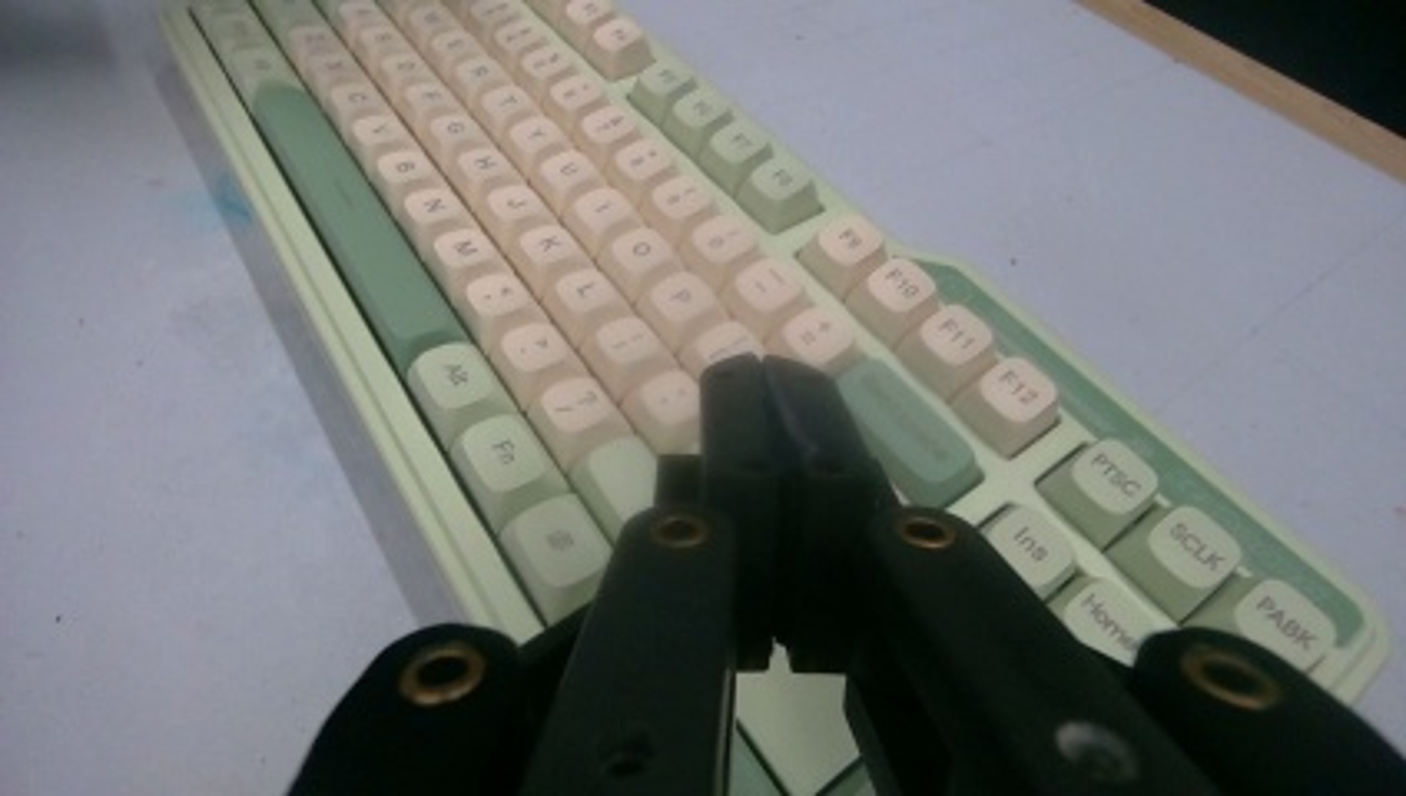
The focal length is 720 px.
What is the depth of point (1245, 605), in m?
0.135
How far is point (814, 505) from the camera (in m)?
0.077
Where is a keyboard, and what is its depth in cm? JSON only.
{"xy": [555, 237], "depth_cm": 18.6}
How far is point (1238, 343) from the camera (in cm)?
23.8
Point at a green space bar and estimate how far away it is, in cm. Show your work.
Location: (406, 313)
Edge pixels: (322, 241), (381, 203)
Size in pixels = √((381 - 322)² + (241 - 203)²) = 70 px
Actual size ≈ 1.8 cm
Distance = focal length × actual size / size in pixels = 720 × 1.8 / 70 = 18.5 cm
